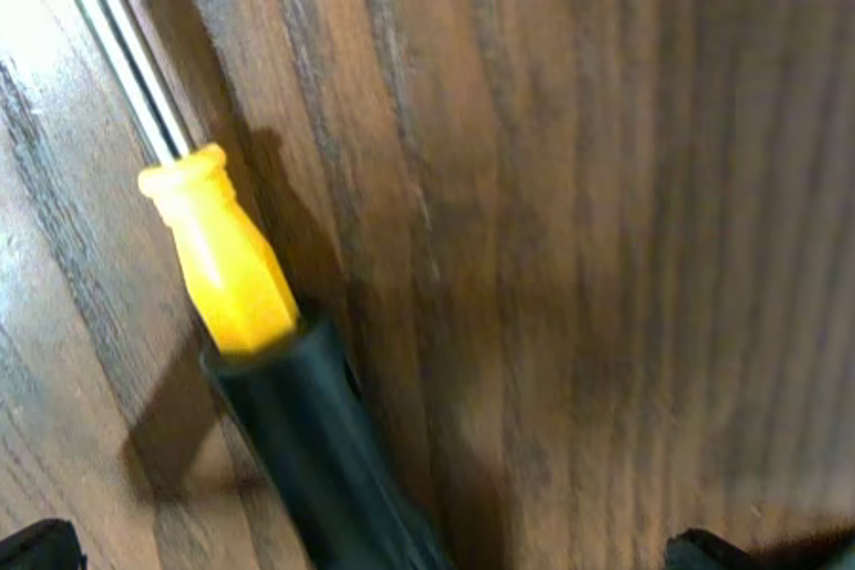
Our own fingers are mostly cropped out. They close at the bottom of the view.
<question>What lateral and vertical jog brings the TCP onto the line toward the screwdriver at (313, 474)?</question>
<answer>0.8 cm to the left and 1.7 cm up, then it's aligned.</answer>
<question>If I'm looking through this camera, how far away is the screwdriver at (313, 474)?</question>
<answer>About 8.7 cm.</answer>
